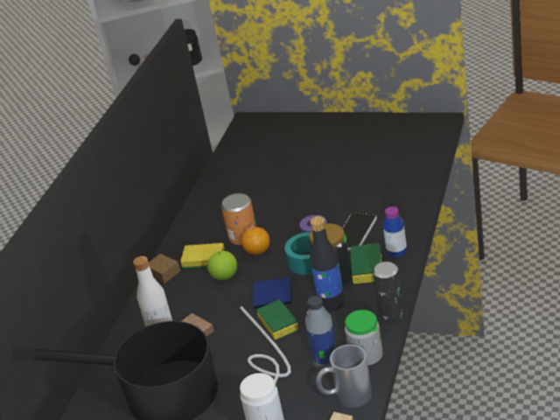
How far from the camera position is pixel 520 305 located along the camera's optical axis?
142.40 inches

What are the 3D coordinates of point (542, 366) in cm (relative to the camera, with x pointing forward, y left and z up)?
(337.6, -81.1, -48.2)

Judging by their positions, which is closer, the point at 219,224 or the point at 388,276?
the point at 388,276

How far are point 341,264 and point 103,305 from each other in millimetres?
649

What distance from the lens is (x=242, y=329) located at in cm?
244.8

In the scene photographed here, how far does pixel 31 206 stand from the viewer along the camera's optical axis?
15.135ft

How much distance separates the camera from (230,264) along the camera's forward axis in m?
2.571

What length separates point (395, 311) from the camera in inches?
93.12

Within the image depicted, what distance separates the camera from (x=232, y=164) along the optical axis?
9.912 feet

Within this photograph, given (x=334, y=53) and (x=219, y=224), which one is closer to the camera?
(x=219, y=224)

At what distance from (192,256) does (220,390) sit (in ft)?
1.494

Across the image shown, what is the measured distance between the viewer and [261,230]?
2.644 meters

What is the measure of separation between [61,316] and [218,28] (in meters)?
1.007

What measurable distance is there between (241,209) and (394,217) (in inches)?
14.88

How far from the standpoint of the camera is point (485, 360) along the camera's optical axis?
3.435 metres

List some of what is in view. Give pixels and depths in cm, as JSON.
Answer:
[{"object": "phone", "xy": [358, 228], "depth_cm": 267.2}]

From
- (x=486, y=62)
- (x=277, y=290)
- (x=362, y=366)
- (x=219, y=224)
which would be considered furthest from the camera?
(x=486, y=62)

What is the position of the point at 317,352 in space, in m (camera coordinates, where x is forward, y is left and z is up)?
(2.275, -0.077, -0.296)
